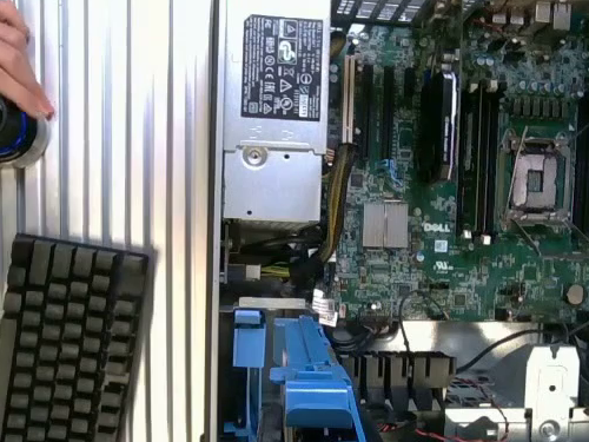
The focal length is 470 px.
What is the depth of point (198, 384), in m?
0.470
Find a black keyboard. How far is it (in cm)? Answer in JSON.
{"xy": [74, 296], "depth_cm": 42.4}
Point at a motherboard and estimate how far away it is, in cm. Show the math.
Position in the image: (501, 233)
Opposite edges: (471, 319), (477, 16)
Size in the image = √((477 − 471)² + (319 − 16)²) = 303 px
Actual size ≈ 29.6 cm
Distance from the camera = focal length × actual size / size in the image = 470 × 29.6 / 303 = 45.9 cm
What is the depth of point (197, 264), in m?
0.463
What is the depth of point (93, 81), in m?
0.450
